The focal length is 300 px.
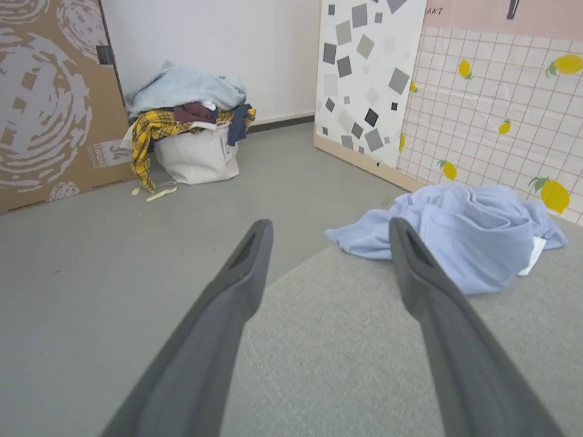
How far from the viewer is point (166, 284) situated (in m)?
0.836

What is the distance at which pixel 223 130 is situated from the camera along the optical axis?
1197mm

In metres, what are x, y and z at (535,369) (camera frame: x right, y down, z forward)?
(0.205, 0.129, 0.229)

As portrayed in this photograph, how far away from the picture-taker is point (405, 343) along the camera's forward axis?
0.870ft

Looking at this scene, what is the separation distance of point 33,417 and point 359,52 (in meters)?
1.432

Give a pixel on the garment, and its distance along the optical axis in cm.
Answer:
[466,236], 28.4 cm

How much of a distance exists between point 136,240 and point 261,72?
1.152 metres

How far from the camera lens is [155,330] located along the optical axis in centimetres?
71.6

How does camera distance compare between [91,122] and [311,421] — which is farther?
[91,122]

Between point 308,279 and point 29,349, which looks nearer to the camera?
point 308,279

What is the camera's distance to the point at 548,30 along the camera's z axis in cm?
68.3

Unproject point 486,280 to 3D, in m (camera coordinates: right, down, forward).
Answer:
(0.201, 0.064, 0.287)

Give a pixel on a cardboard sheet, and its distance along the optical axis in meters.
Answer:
(17,104), 0.978 meters

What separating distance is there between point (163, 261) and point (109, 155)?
60.5cm

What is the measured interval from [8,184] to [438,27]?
1574mm

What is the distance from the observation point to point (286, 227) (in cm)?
104.6

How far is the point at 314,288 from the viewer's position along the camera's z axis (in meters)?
0.341

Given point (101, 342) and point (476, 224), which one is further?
point (101, 342)

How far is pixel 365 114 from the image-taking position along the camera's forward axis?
1262mm
